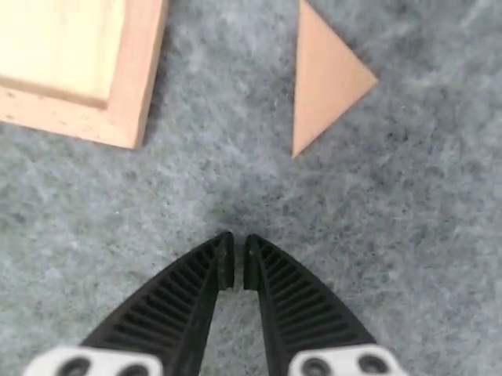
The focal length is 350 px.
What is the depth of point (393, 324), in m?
0.133
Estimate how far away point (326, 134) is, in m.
0.121
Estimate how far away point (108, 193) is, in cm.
11.6
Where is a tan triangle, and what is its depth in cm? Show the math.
Position in the image: (325, 78)
Opposite edges: (295, 78), (376, 81)
Apparent span = sqrt((376 - 295)^2 + (81 - 78)^2) = 81 px
True span ≈ 2.5 cm
Depth = focal length * true span / apparent span = 350 * 2.5 / 81 = 10.8 cm
